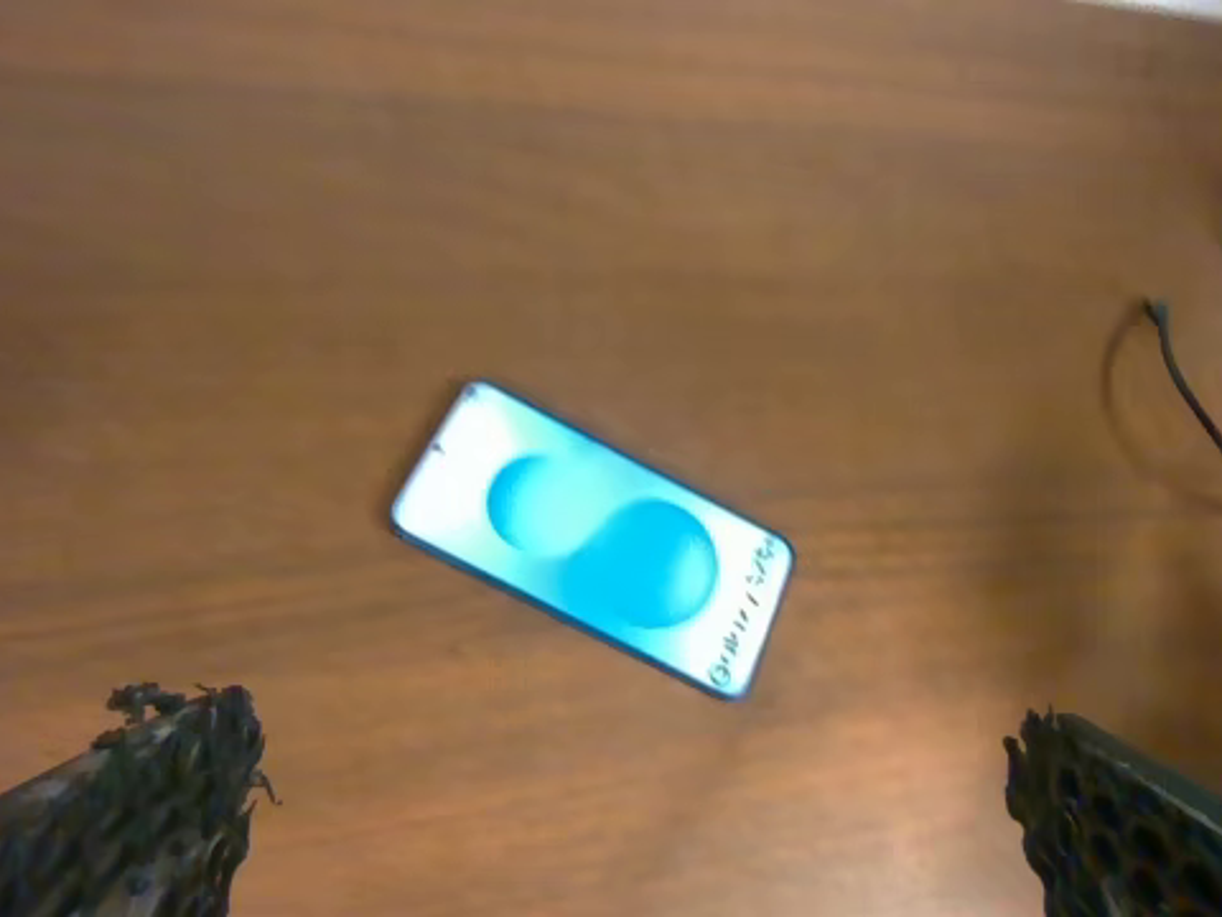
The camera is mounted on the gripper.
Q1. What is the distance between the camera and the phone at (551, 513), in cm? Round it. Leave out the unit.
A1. 34

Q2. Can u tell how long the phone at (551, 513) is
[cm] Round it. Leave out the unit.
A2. 16

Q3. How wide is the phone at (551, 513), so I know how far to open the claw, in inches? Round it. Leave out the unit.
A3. 3

